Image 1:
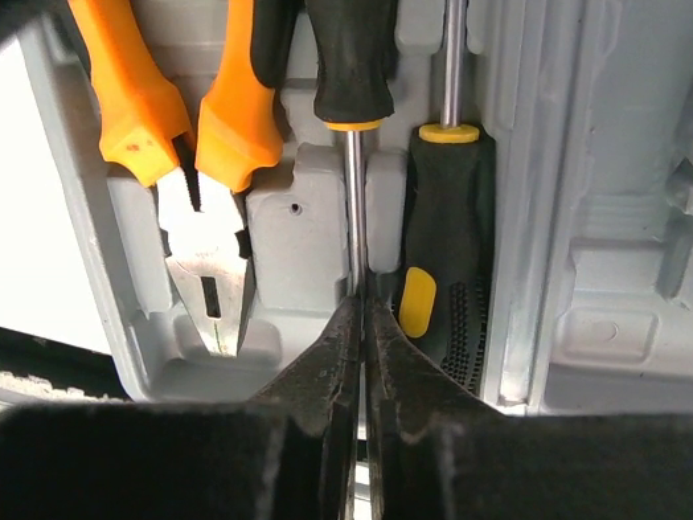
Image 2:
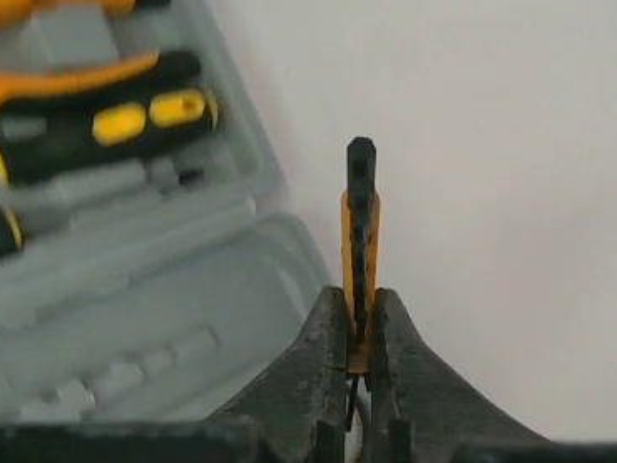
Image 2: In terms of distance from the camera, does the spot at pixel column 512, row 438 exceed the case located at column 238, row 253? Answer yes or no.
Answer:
no
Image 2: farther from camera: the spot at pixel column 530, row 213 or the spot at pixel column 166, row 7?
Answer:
the spot at pixel column 530, row 213
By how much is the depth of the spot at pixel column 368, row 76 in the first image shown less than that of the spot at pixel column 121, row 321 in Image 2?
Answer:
13.3 cm
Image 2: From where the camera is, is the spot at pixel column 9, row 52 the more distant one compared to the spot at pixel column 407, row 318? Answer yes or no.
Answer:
yes
